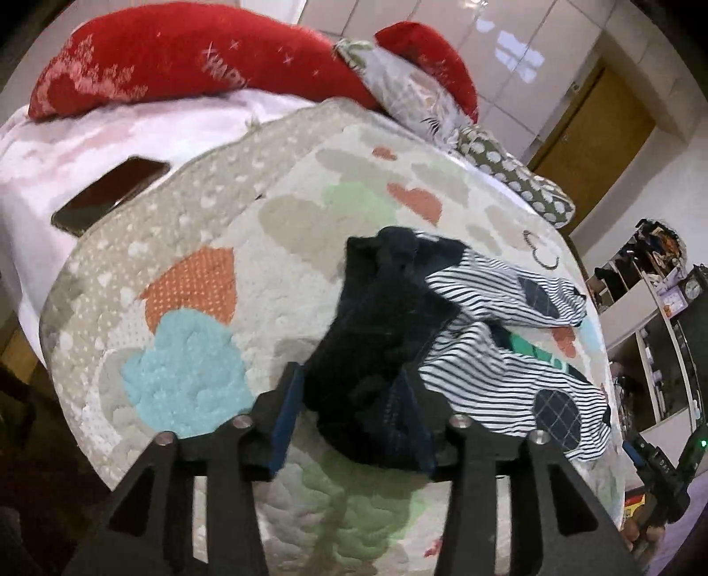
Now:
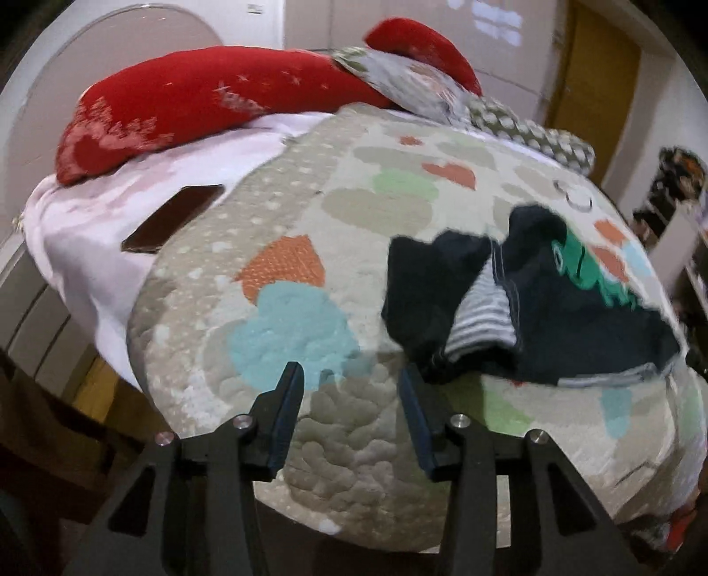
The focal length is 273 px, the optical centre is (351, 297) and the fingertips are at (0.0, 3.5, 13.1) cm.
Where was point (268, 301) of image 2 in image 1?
[168, 331]
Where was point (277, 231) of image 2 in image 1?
[201, 237]
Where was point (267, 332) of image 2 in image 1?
[161, 368]
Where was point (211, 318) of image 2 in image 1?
[110, 339]
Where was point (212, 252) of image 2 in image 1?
[127, 255]
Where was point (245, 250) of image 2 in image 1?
[160, 259]
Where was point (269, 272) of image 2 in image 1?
[177, 294]
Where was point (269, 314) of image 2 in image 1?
[167, 348]
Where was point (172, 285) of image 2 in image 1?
[81, 288]
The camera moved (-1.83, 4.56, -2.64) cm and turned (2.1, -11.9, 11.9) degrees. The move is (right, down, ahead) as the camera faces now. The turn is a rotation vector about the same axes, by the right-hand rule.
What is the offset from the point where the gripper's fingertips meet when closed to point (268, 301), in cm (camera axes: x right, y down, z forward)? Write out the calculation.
In image 1: (168, 331)
Lens distortion: too large to triangulate
Estimated depth ≈ 19.4 cm
Right of the camera ≈ -6.1 cm
Down from the camera ≈ 0.2 cm
Offset = (right, down, depth) - fingertips = (-6.1, 0.2, 19.4) - (0.0, 3.5, 13.1) = (-6.1, -3.3, 6.3) cm
Between the fingers? no
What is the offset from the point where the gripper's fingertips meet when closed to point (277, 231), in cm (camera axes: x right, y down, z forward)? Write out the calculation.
In image 1: (201, 237)
Lens distortion: large, but it mostly cancels out here
With the camera's turn undone = (201, 237) rotated by (-2.1, 11.9, -11.9) degrees = (261, 276)
Parallax in y = 276 - 231 = 45 px
Pixels from centre = 276 - 297 = -21 px
Depth = (focal length * move down - pixels from centre * move ahead) / parallax = (273 * 4.56 - (-21) * (-2.64)) / 45 = (1244.88 - 55.44) / 45 = 1189.44 / 45 = 26.4 cm
Right of the camera ≈ -7.6 cm
Down from the camera ≈ -6.8 cm
Offset = (right, down, depth) - fingertips = (-7.6, -6.8, 26.4) - (0.0, 3.5, 13.1) = (-7.6, -10.3, 13.3) cm
Between the fingers? no
